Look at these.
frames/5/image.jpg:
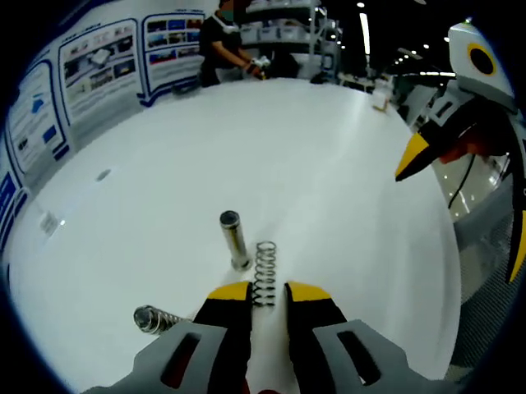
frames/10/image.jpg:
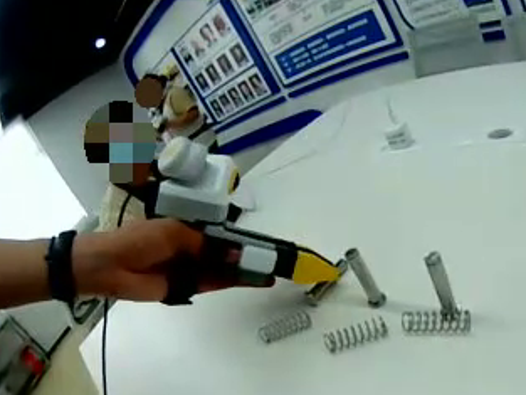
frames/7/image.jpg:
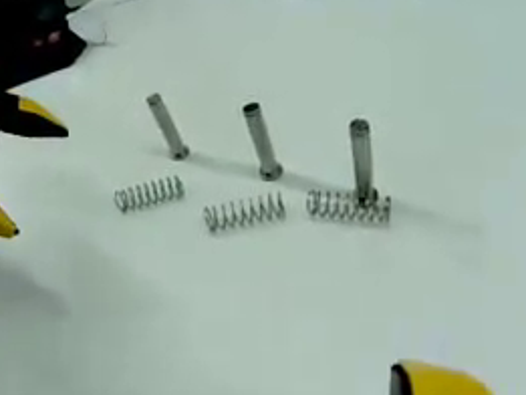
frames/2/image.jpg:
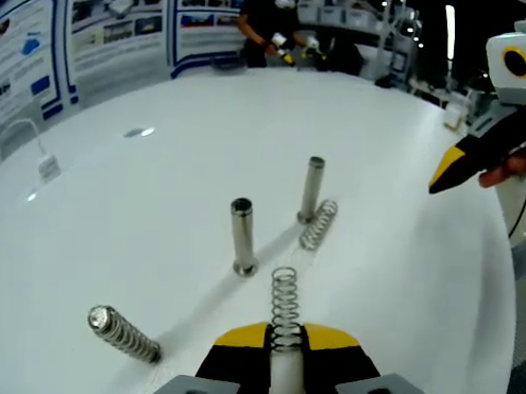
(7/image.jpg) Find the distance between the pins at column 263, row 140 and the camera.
27.1 cm
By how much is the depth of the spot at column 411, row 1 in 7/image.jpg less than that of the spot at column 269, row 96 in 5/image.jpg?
14.1 cm
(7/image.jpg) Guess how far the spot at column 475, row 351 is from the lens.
18.0 cm
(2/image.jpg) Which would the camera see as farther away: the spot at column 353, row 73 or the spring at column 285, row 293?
the spot at column 353, row 73
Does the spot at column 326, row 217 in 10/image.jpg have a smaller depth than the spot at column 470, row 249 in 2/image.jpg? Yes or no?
no
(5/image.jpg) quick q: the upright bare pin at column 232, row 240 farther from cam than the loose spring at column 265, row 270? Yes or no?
no
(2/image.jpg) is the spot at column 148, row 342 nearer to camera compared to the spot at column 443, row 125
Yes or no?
yes
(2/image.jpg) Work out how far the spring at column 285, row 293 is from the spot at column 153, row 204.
14.8 cm
